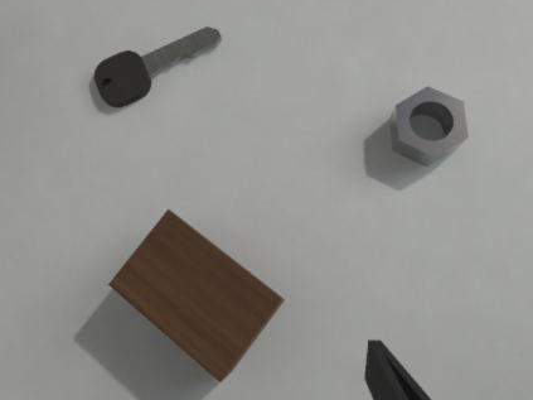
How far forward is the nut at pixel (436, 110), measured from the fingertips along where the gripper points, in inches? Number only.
2

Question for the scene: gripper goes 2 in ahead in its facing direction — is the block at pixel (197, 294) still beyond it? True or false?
false

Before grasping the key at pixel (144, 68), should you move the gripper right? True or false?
false

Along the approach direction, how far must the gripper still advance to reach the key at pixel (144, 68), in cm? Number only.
8

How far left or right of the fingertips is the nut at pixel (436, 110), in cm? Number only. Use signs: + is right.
7

